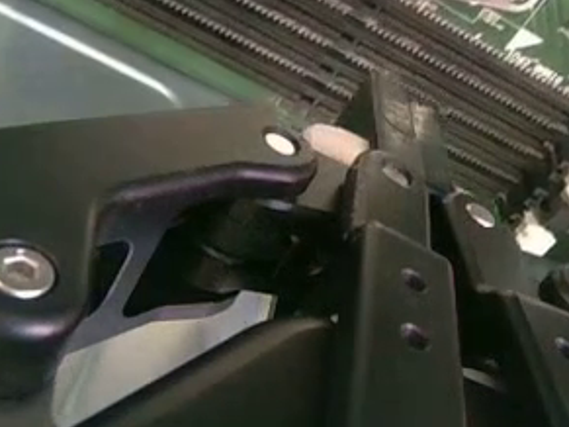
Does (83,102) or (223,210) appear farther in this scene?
(83,102)

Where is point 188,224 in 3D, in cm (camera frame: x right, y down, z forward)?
(-1.3, 0.1, 10.7)

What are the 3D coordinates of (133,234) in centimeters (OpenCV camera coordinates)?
(-1.8, 0.2, 9.3)

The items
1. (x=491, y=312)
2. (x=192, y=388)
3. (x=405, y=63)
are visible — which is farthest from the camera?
(x=405, y=63)

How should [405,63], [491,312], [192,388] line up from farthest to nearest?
[405,63]
[491,312]
[192,388]

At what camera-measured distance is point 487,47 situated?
0.19 meters

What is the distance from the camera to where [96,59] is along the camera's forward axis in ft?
0.64

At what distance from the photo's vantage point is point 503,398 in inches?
3.57

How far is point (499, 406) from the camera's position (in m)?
0.09

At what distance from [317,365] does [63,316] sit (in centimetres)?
2.7

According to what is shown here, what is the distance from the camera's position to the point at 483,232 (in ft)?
0.39

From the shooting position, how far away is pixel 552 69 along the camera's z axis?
0.19 meters

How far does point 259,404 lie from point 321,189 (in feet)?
0.15

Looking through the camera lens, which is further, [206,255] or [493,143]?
[493,143]

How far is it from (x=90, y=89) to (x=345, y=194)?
104mm

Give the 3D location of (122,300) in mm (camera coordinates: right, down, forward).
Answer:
(-20, 11, 99)

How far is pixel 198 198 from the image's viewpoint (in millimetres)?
99

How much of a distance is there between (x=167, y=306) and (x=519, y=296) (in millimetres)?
48

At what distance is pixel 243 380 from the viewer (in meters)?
0.08

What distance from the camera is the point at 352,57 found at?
194mm

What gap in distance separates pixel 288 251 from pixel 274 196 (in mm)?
10

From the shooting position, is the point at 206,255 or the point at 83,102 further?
the point at 83,102

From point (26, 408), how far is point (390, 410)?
33mm
